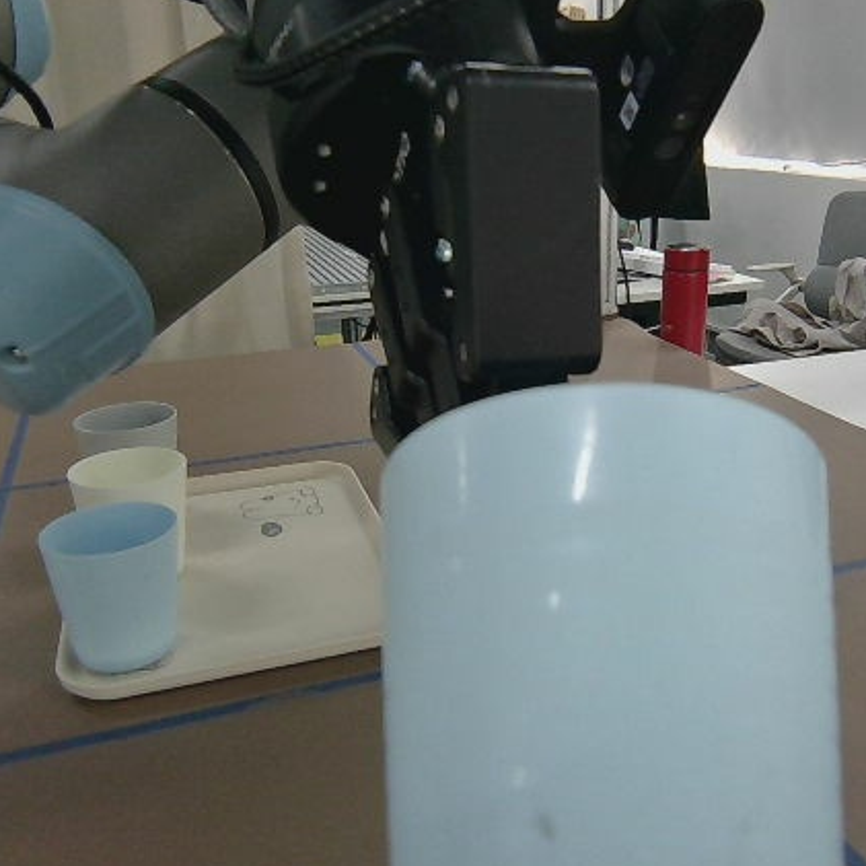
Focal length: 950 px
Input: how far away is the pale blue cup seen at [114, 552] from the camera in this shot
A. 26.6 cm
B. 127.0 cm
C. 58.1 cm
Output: C
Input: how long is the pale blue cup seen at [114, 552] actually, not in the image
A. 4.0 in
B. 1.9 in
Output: A
